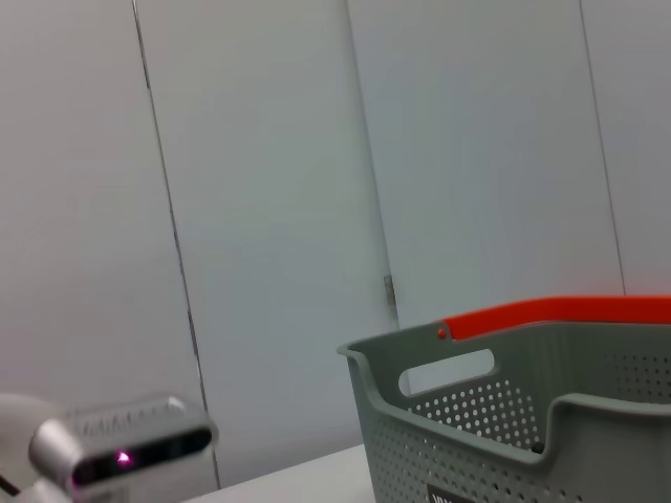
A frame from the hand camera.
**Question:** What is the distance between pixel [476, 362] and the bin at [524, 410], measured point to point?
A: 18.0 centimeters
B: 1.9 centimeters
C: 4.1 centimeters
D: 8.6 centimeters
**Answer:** A

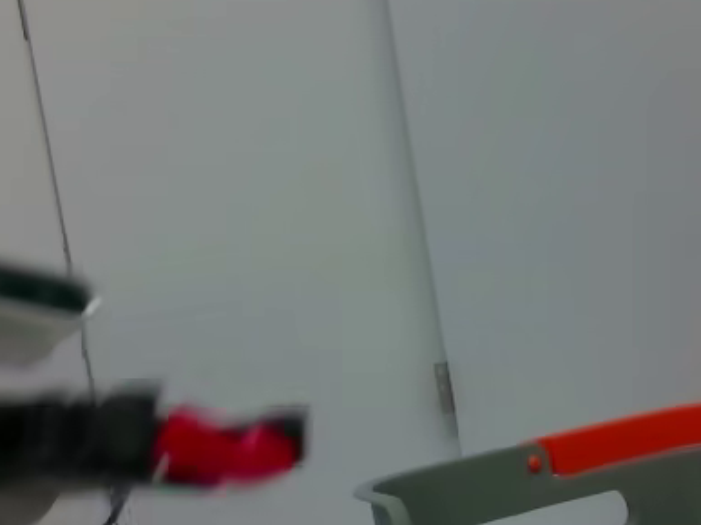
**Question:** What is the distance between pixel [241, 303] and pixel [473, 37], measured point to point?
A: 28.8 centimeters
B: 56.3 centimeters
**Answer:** A

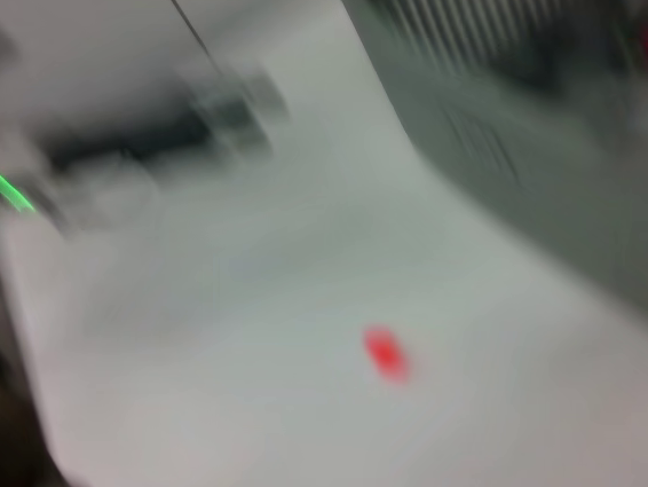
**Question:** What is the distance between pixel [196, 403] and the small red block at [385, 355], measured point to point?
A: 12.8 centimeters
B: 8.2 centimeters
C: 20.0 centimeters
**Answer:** A

